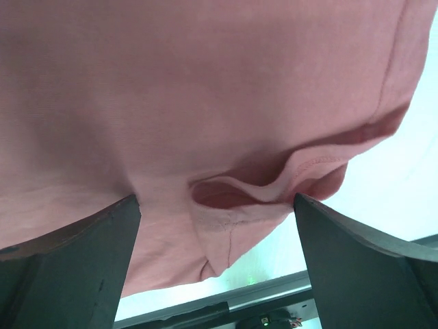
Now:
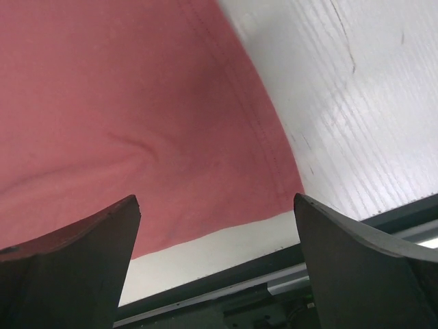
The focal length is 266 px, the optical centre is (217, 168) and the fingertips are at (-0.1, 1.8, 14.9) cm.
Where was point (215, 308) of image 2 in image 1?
[165, 328]
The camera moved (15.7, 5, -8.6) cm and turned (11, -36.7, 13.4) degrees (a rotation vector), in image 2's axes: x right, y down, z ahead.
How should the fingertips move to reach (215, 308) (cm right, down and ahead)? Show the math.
Same point in image 1: (165, 328)
Lens distortion: small
With the camera's turn undone = (165, 328) rotated by (-11, 36.7, -13.4) degrees = (413, 429)
Shift in x = 413 - 215 = 198 px
Pixels from centre = 413 - 217 = 196 px
Depth = (focal length * move right - pixels from centre * move ahead) / shift = (266 * 15.7 - 196 * (-8.6)) / 198 = (4176.2 - (-1685.6)) / 198 = 5861.8 / 198 = 29.6 cm
Right of the camera = (x - centre x) * depth / focal length = (215 - 217) * 29.6 / 266 = -0.2 cm
Down from the camera = (y - centre y) * depth / focal length = (308 - 168) * 29.6 / 266 = 15.6 cm
Offset = (right, down, depth) - fingertips = (-0.2, 15.6, 29.6) - (-0.1, 1.8, 14.9) = (-0.1, 13.8, 14.7) cm
Between the fingers? no
